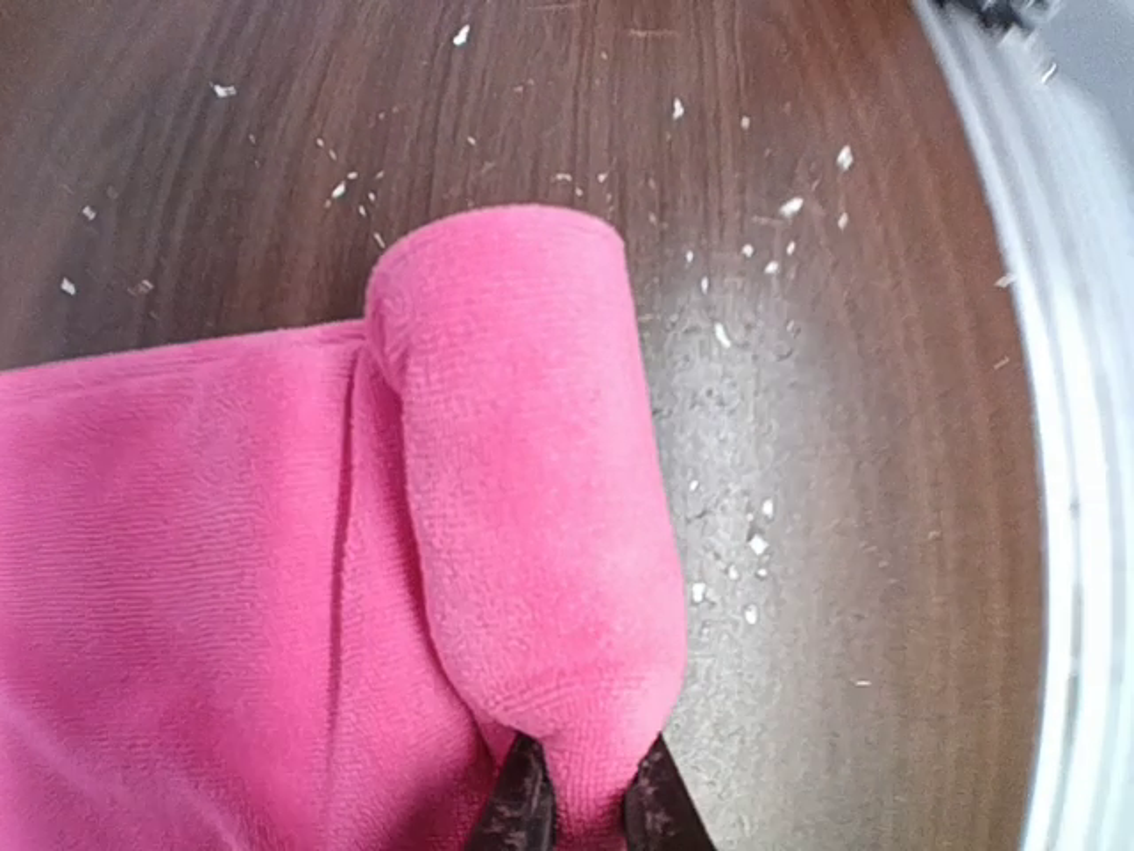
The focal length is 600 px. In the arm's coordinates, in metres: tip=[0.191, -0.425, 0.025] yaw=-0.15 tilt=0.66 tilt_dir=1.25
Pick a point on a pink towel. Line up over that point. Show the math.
Pink towel: at (312, 562)
Spot straight below the gripper: (588, 752)
Gap right in the picture ≈ -0.047 m
Gap up in the picture ≈ 0.031 m
Picture right, in the arm's axes = (cos(yaw), sin(yaw)) = (cos(-0.15), sin(-0.15)) = (0.989, -0.149)
Picture up, in the arm's axes = (-sin(yaw), cos(yaw)) = (0.149, 0.989)
Move = gap right × picture right + gap up × picture up = -0.047 × (0.989, -0.149) + 0.031 × (0.149, 0.989) = (-0.042, 0.038) m
Goal = tip + move = (0.191, -0.425) + (-0.042, 0.038) = (0.149, -0.387) m
Distance to move = √((-0.042)² + 0.038²) = 0.057 m
Lined up to begin with (within 0.02 m)? 0.057 ≥ 0.02, so no
